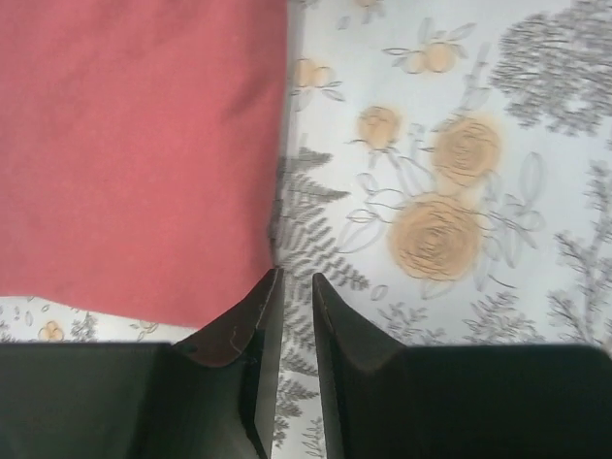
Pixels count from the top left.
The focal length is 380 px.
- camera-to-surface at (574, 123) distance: 0.159 m.
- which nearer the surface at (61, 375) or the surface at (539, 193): The surface at (61, 375).
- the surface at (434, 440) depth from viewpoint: 0.029 m.
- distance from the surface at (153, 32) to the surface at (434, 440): 0.201 m.
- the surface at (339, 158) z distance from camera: 0.179 m.
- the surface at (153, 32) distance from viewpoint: 0.177 m.
